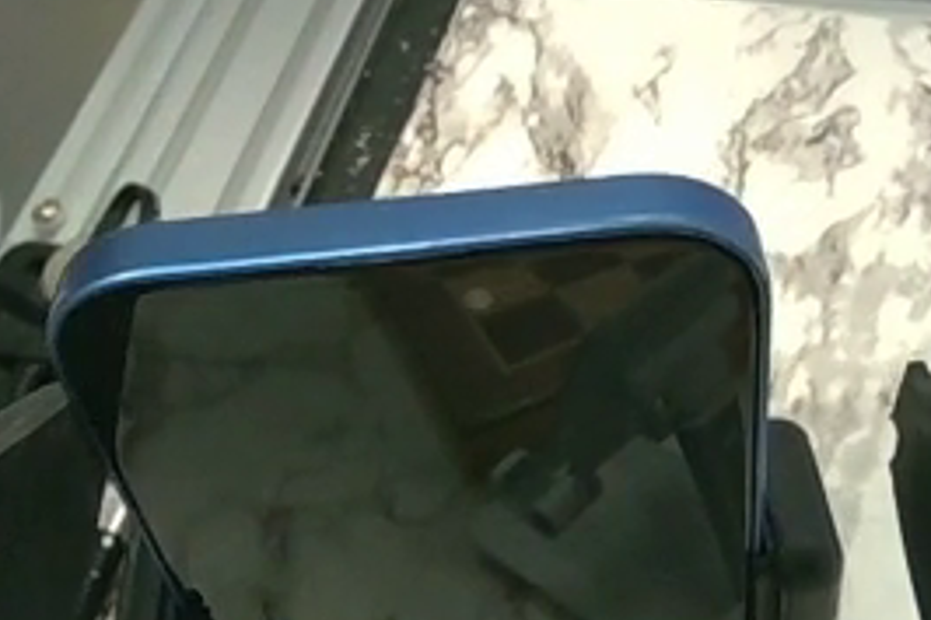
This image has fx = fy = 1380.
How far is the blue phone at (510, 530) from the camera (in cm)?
16.0
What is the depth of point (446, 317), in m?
0.133
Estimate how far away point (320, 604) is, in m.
0.168
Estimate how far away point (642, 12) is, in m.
0.488
